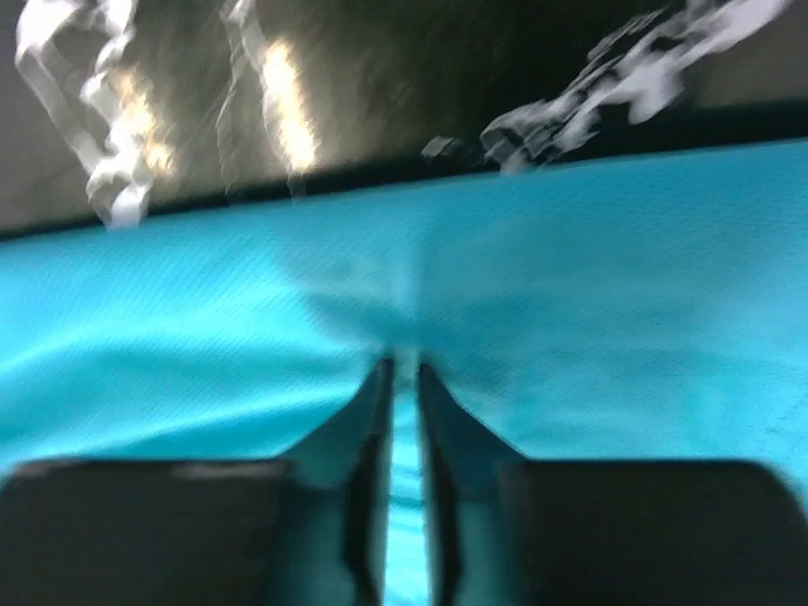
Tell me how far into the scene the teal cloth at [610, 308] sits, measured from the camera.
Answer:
4.6 inches
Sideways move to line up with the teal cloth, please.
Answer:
Right by 2.0 inches
